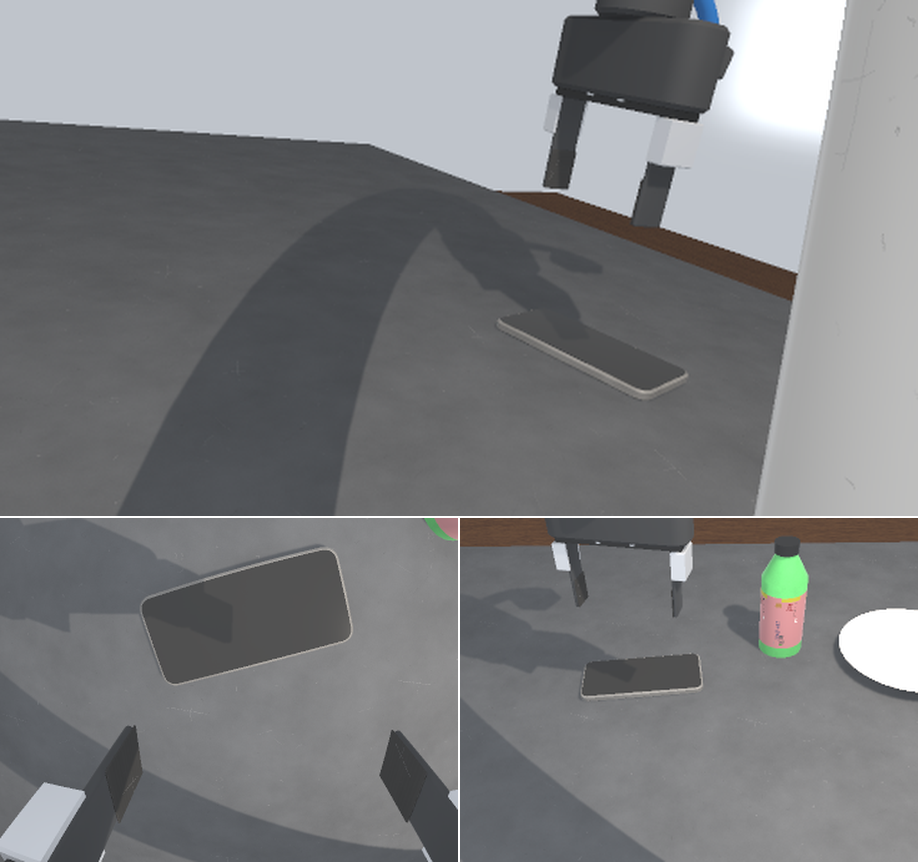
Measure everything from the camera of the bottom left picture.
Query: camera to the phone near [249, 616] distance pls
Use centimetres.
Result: 22.1 cm
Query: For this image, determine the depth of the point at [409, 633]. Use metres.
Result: 0.224 m
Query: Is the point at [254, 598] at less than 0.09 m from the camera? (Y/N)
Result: N
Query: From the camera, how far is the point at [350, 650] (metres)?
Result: 0.234 m
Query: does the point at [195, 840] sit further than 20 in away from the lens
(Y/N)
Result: N
